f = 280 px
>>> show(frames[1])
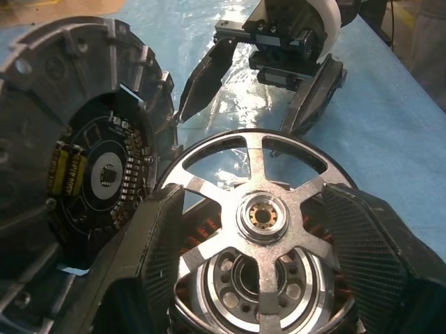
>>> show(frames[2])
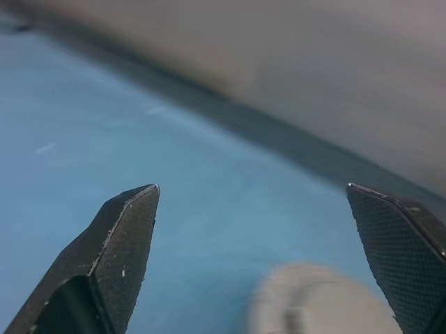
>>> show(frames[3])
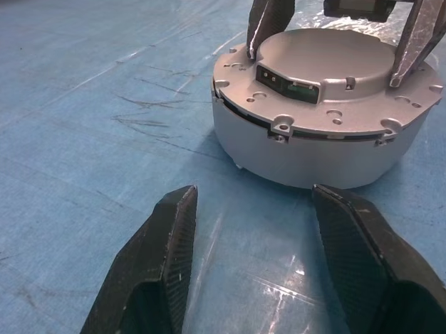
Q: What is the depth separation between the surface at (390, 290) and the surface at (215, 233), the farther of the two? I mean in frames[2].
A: approximately 14.5 cm
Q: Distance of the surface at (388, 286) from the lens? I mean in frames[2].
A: approximately 8.0 cm
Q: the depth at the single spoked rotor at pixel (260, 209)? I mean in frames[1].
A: approximately 9.3 cm
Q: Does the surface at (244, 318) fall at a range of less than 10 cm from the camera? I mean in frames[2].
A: no
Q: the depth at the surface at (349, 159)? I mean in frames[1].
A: approximately 18.7 cm
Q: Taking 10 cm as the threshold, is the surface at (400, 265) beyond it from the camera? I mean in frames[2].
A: no
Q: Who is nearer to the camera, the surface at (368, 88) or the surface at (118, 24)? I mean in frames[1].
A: the surface at (118, 24)
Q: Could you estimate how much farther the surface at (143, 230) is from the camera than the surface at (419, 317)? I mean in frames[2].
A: approximately 2.2 cm
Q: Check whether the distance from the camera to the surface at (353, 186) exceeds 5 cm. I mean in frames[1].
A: yes
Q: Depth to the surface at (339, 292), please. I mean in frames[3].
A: approximately 8.6 cm
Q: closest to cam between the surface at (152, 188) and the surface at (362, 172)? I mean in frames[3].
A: the surface at (362, 172)
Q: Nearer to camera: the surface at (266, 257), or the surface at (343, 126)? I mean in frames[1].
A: the surface at (266, 257)
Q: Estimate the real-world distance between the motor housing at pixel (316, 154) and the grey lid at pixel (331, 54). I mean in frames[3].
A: approximately 5.0 cm
